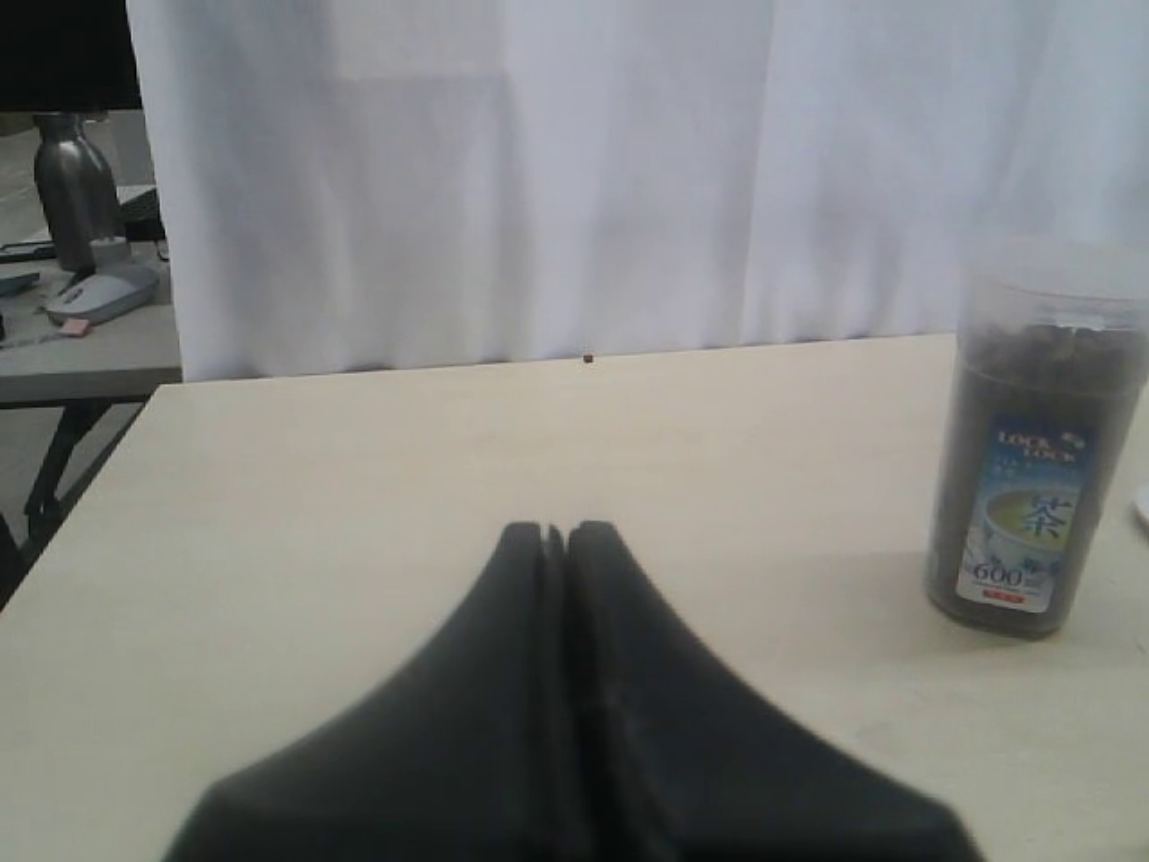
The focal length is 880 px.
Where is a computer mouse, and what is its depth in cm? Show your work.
Location: (117, 288)
Edge pixels: (53, 319), (155, 271)
Size in the image = √((155 − 53)² + (319 − 271)²) = 113 px
Real size ≈ 11.8 cm
Depth = focal length × real size / size in the image = 880 × 11.8 / 113 = 91.9 cm
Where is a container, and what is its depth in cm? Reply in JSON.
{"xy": [1051, 367], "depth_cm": 34.4}
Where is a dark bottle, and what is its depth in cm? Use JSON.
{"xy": [74, 175], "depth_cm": 93.3}
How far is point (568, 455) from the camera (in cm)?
56.6
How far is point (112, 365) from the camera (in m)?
0.762
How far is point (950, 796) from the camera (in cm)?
33.4
